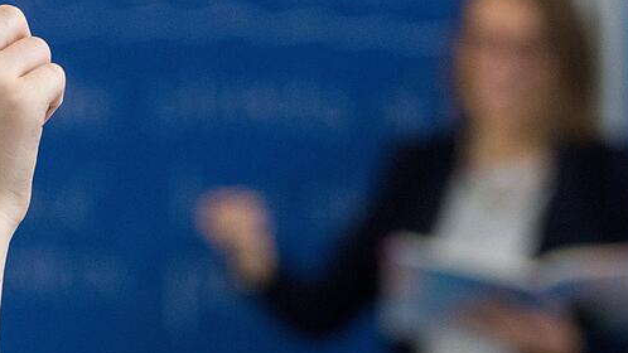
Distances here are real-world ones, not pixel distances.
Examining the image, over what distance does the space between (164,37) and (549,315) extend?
1.42m

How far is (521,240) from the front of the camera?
4229 mm

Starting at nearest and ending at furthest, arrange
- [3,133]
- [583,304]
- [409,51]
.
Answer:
[3,133] → [583,304] → [409,51]

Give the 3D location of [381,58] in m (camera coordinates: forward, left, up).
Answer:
(5.15, -0.13, 0.22)

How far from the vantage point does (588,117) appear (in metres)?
4.38

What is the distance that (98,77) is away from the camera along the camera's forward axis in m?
5.22

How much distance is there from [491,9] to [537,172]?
0.27 metres

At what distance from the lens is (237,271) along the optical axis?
4900mm

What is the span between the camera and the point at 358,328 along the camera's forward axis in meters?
5.17

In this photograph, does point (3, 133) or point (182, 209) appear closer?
point (3, 133)

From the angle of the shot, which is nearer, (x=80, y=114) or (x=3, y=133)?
(x=3, y=133)

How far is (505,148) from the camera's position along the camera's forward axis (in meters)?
4.43

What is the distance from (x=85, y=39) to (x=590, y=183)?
132cm

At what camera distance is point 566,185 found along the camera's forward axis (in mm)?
4202

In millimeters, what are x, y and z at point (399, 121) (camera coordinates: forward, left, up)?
(5142, -161, 104)

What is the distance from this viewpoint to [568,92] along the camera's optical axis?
4.38 m

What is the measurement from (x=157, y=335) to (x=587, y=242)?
4.25 ft

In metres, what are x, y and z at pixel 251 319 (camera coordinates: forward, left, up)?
(5.19, 0.12, -0.27)

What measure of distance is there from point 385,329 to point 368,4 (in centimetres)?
62

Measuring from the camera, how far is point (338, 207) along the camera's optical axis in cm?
519

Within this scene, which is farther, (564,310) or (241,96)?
(241,96)

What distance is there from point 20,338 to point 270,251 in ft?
1.70

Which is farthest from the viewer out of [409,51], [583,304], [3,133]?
[409,51]
